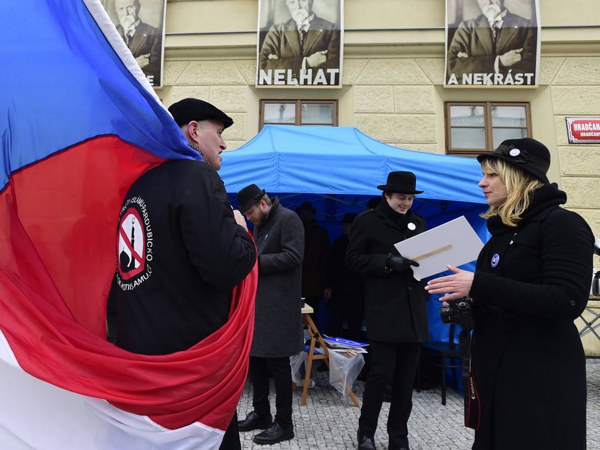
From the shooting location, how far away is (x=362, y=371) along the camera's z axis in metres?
5.26

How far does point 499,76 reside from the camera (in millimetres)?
7719

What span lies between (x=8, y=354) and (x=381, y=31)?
26.4 ft

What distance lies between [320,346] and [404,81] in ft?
17.3

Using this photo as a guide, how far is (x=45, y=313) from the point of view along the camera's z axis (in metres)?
1.27

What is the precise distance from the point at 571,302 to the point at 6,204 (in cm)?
182

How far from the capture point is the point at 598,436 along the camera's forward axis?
3.52 metres

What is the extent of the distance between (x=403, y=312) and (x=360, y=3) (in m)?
6.92

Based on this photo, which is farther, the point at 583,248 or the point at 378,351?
the point at 378,351

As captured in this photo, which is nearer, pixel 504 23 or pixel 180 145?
pixel 180 145

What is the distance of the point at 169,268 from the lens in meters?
1.44

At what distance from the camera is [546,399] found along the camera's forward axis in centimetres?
148

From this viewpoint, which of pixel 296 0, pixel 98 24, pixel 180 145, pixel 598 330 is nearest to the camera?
pixel 98 24

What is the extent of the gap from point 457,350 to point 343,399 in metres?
1.25

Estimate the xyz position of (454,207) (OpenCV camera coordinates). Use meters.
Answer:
(1.88, -0.22, 5.35)

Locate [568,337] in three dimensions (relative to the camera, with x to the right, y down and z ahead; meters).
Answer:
(0.95, 0.40, 1.54)

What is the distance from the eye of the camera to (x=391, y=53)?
313 inches

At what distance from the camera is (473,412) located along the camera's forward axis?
1699 millimetres

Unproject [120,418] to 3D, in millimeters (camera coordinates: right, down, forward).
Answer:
(-515, 554, 1264)

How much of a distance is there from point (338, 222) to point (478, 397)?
5185 mm

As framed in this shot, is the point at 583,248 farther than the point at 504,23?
No

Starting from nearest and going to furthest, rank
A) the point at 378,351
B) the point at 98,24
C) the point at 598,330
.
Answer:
the point at 98,24
the point at 378,351
the point at 598,330

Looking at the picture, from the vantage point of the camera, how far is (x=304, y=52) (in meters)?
7.95
